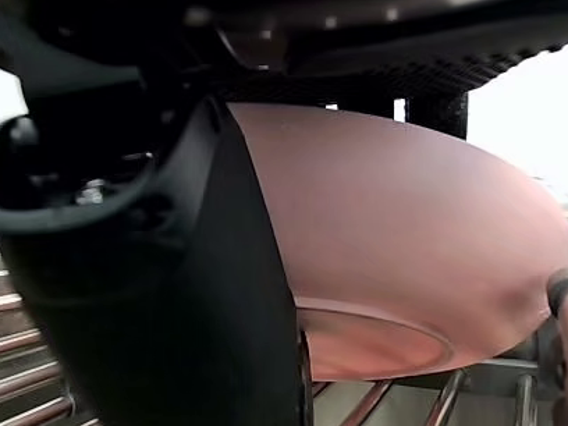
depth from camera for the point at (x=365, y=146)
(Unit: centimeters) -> 9.1
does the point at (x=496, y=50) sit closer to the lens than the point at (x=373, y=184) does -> yep
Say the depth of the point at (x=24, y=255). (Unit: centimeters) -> 4.8
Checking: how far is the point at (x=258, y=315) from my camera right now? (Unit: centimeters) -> 6.6
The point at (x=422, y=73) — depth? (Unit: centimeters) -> 7.4
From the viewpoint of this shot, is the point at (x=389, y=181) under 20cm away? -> yep
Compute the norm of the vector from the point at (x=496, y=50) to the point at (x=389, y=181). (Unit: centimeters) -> 3.5
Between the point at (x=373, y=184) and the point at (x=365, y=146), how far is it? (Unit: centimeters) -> 0.8
